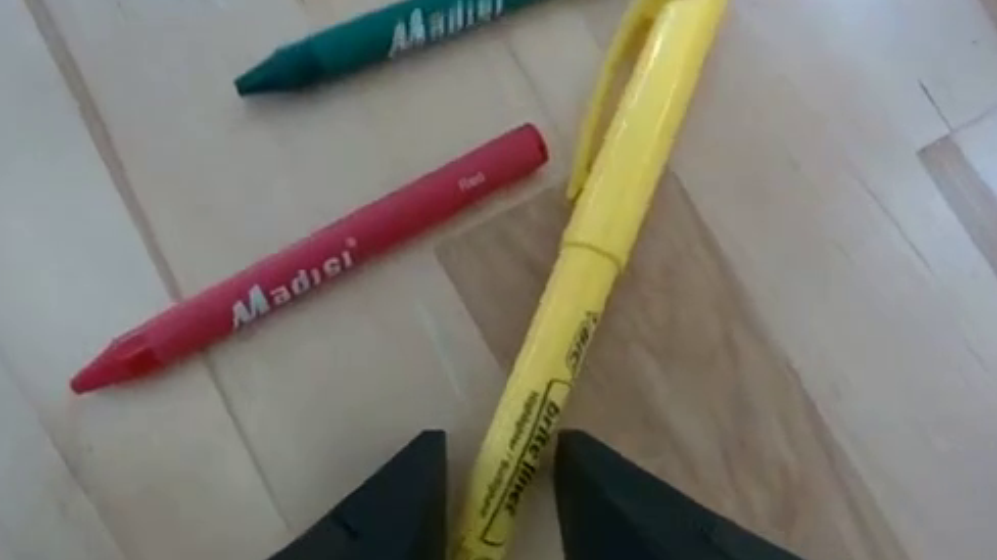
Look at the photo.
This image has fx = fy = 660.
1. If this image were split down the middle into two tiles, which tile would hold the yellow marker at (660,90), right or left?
right
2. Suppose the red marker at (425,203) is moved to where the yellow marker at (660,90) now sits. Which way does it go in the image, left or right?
right
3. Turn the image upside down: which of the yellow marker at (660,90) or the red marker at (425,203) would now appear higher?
the red marker
